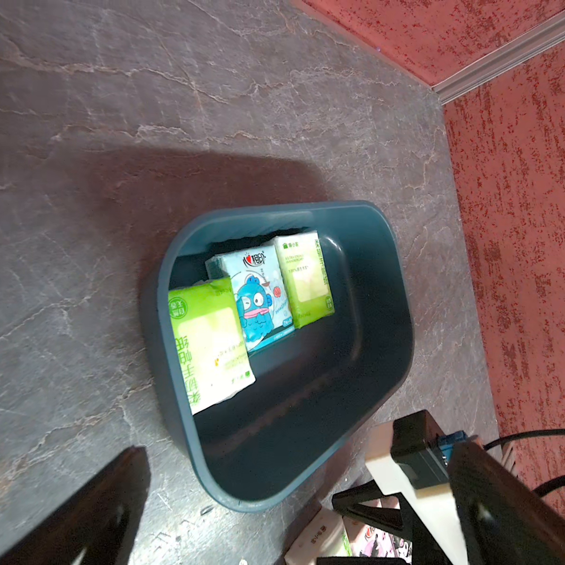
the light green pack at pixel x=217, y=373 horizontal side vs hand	left
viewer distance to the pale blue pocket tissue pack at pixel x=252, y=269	234mm
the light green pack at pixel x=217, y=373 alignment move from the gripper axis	left: 53mm, down: 54mm
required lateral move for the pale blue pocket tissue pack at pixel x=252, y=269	left
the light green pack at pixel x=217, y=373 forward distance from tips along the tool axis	94mm
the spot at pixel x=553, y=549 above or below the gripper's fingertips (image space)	below
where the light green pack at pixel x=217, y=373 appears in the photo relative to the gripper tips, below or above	above
